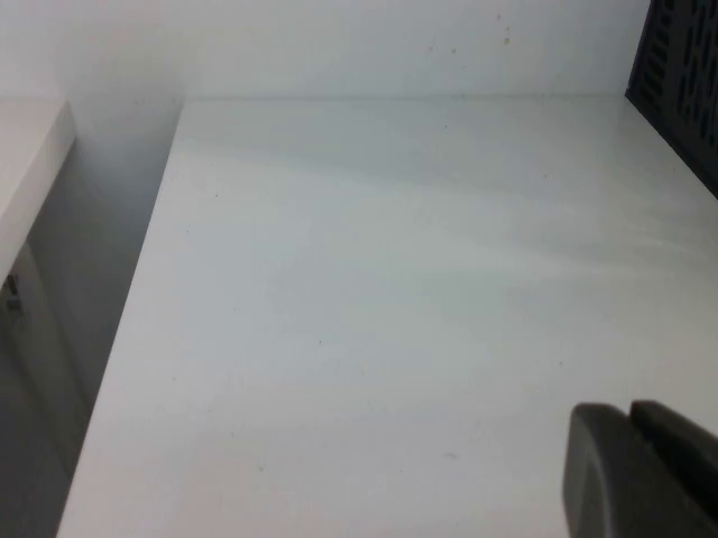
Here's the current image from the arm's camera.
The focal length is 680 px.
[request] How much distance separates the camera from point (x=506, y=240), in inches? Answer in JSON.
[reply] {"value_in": 17.4}
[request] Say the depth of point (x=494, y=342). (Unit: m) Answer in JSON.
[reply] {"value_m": 0.366}
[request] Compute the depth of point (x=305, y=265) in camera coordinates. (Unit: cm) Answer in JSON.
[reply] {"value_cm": 41.6}
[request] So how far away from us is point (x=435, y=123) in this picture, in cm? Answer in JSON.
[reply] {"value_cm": 57.0}
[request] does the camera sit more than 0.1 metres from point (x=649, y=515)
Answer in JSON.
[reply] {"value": false}
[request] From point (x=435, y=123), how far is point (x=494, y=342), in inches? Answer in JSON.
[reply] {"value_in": 10.3}
